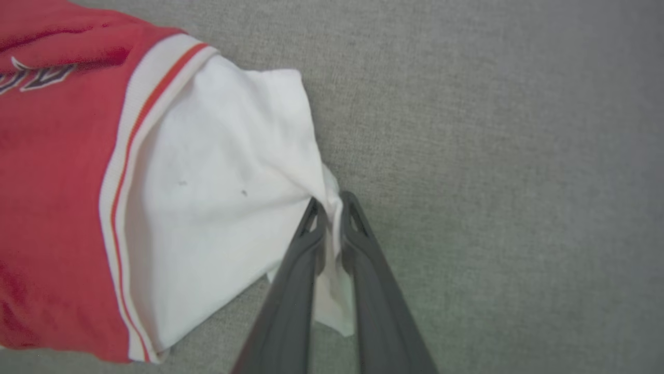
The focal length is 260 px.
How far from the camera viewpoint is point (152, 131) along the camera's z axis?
4.38 inches

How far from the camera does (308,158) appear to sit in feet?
0.36

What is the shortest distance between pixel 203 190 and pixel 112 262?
0.167 feet

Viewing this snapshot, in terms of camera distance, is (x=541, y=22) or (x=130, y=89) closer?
(x=130, y=89)

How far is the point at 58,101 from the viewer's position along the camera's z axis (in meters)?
0.12

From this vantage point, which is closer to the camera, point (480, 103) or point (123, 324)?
point (123, 324)

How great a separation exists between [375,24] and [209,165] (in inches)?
4.58

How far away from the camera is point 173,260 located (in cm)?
11.4

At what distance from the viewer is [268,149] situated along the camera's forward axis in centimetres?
11.3

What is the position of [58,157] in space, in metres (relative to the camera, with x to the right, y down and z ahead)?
(-0.131, -0.013, 0.115)

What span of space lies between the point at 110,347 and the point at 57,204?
0.232 feet

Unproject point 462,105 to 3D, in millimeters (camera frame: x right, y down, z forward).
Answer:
(69, -41, 131)

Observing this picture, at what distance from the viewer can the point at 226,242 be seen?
0.377ft

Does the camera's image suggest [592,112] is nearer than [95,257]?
No

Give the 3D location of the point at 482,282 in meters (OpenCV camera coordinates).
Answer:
(0.070, 0.045, 0.115)

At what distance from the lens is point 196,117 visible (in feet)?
0.38

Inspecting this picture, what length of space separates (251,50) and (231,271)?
113mm

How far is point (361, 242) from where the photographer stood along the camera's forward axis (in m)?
0.08

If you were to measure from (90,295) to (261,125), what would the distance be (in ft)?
0.36

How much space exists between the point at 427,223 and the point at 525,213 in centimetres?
4.9

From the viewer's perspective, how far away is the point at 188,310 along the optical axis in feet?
0.38
